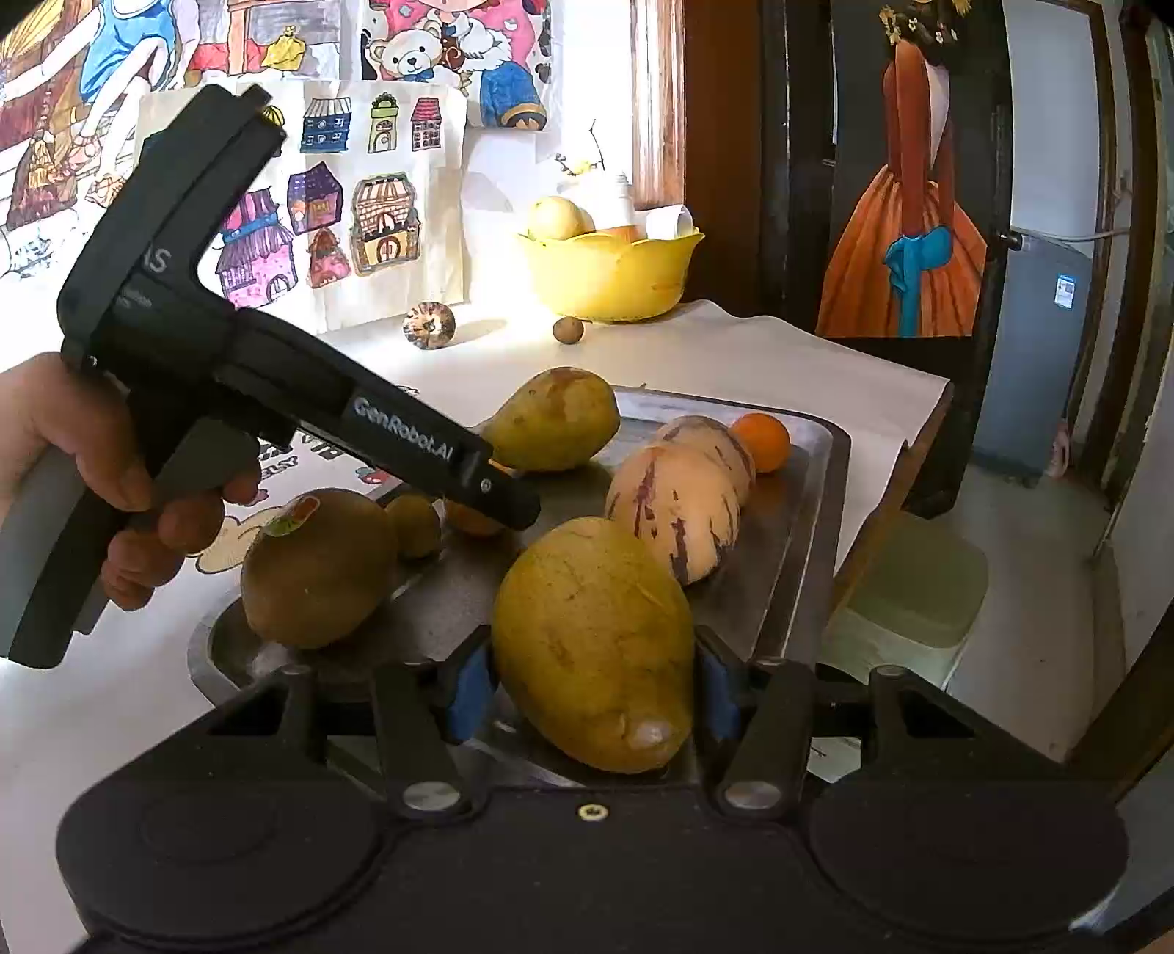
Input: If the two objects were actually the same size, which would look smaller in the image, the yellow-green mango or the small brown fruit located at (417,525)?
a. the yellow-green mango
b. the small brown fruit
Output: b
Input: If the yellow-green mango and the small brown fruit located at (417,525) traded places in a tray, with the small brown fruit located at (417,525) moving to where the yellow-green mango is, which way in the image would the small brown fruit located at (417,525) move, right or left?
a. right
b. left
Output: a
Input: Does a push to the left in the image carry the yellow-green mango toward or away from the small brown fruit located at (417,525)?
a. toward
b. away from
Output: a
Input: In a depth map from this camera where larger values mean farther, would the yellow-green mango have a smaller value than the small brown fruit located at (417,525)?
a. yes
b. no
Output: a
